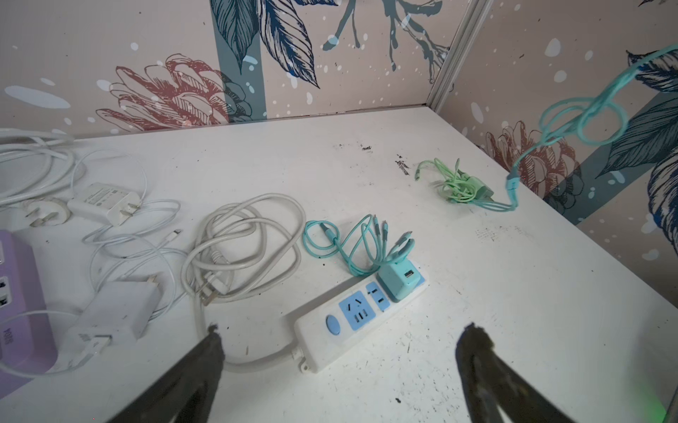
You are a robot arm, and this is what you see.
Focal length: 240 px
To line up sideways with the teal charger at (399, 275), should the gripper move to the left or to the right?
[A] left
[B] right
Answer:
[B]
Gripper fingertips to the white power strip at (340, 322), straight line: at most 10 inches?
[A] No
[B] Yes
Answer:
[B]
